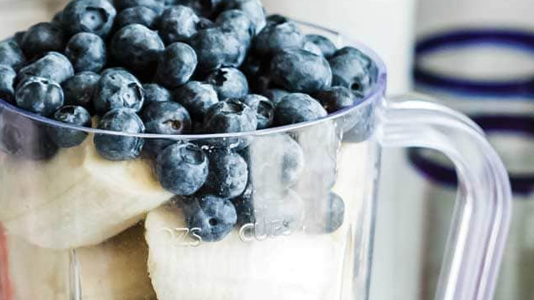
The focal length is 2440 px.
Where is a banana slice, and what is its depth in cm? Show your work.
Position in the image: (242, 275)
Edges: (149, 264), (338, 286)
Apparent size = sqrt((338 - 149)**2 + (286 - 264)**2) = 190 px
Actual size ~ 5.4 cm
Depth = focal length * actual size / apparent size = 2440 * 5.4 / 190 = 69.3 cm
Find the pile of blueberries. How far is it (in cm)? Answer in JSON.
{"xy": [172, 83], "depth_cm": 67.8}
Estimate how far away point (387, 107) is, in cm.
72.0
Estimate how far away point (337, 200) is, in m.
0.701
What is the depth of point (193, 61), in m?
0.678
